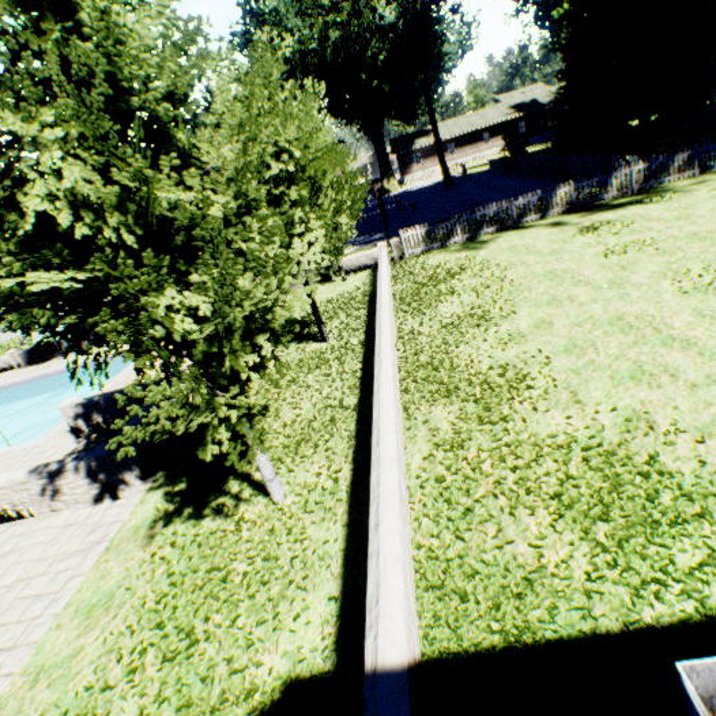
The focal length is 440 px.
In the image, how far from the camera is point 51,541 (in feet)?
26.8

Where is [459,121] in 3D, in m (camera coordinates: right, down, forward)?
(14.96, -34.90, 61.71)

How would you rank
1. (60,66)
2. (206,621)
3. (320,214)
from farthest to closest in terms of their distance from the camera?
(320,214), (206,621), (60,66)

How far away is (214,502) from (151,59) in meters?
6.51

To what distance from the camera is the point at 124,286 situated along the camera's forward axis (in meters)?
4.34

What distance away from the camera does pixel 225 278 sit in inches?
194

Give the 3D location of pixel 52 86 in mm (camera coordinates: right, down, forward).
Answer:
(-3129, -2788, 4303)

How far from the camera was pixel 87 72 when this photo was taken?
422cm

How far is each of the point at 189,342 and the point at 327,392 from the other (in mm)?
4940

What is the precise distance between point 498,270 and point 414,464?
31.3 ft

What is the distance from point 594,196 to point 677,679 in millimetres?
19176

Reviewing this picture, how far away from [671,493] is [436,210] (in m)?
28.4

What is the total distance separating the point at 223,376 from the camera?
17.4ft

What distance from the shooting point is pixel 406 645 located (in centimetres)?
384

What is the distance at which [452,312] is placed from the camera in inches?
483

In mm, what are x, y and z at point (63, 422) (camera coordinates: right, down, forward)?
(-8947, 1917, 13494)

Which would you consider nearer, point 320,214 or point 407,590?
point 407,590

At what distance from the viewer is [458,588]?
488cm

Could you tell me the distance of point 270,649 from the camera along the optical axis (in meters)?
5.02

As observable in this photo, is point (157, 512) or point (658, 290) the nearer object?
point (157, 512)

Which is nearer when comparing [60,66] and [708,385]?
[60,66]

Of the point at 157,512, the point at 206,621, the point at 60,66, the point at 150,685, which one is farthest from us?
the point at 157,512

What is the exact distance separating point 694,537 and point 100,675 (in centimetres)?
680
